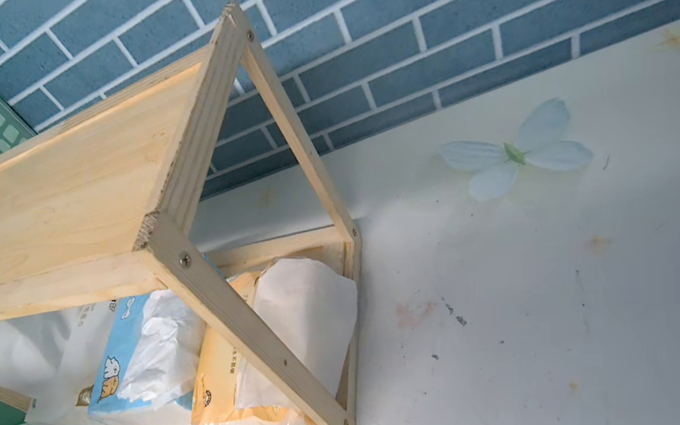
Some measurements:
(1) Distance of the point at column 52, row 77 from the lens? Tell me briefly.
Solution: The z-distance from the camera to the point at column 52, row 77 is 47.6 cm.
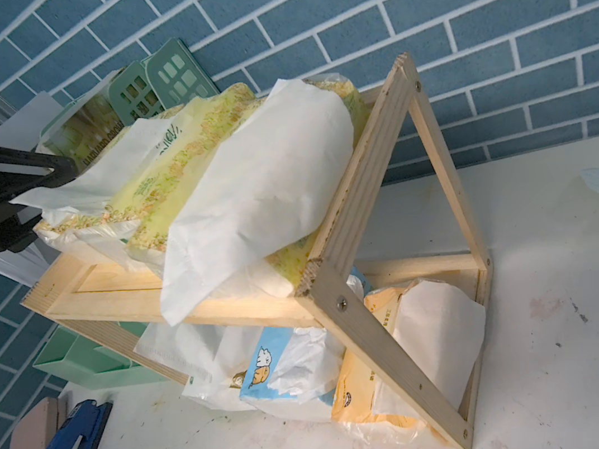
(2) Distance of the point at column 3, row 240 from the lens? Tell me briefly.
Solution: The z-distance from the camera to the point at column 3, row 240 is 35.6 cm.
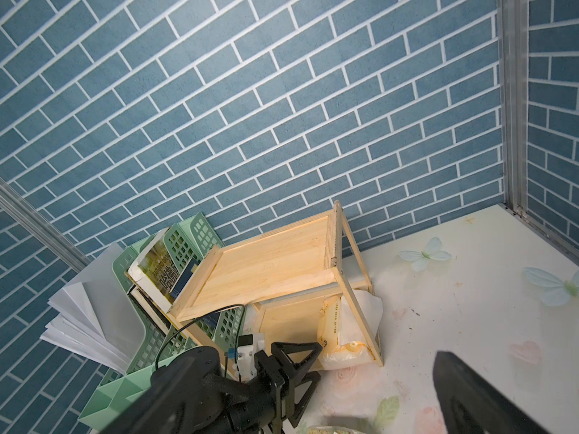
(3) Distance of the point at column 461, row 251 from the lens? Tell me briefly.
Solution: The z-distance from the camera to the point at column 461, row 251 is 52.1 cm.
